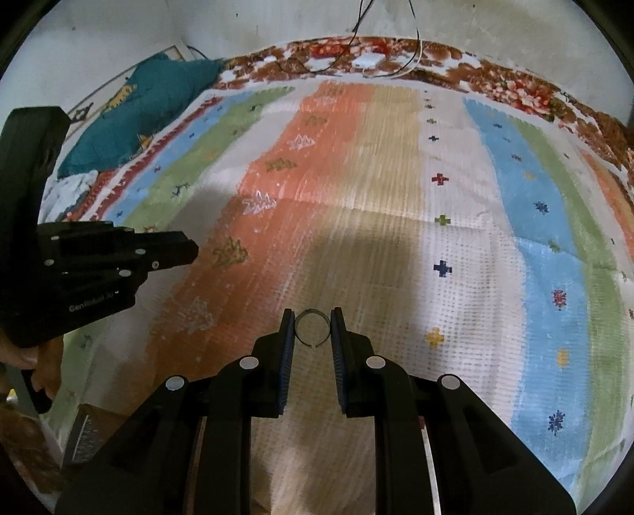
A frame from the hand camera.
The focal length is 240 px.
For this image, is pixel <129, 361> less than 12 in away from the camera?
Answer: yes
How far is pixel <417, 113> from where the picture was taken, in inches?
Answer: about 13.3 in
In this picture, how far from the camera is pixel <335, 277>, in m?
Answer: about 0.194 m
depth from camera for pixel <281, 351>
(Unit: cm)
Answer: about 8.8 cm
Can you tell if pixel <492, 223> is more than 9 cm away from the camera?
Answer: yes
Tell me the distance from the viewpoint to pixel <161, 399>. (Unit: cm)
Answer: about 5.4 cm
